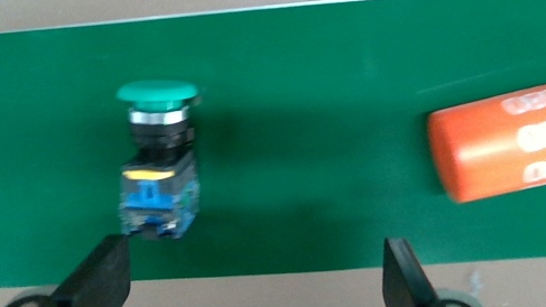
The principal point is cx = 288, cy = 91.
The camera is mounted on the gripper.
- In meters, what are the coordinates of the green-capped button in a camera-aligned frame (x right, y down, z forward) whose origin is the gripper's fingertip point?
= -0.057, -0.058, 0.054
